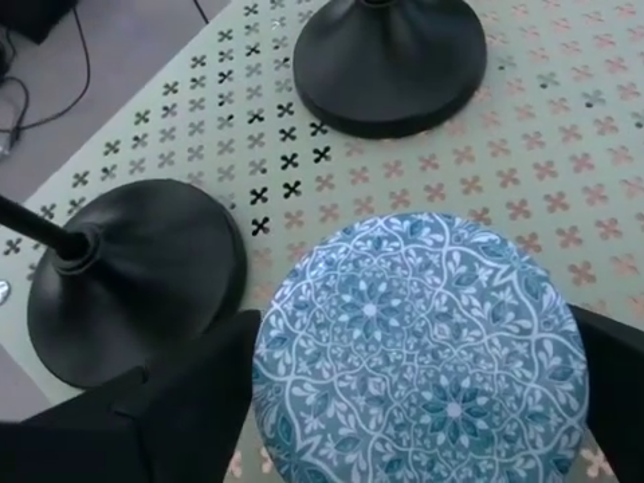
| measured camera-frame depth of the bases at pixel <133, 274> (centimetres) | 12 |
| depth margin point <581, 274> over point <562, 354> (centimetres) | 4 |
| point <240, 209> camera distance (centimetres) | 15 |
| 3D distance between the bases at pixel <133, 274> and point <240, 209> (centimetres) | 4 |
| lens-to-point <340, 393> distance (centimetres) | 8 |
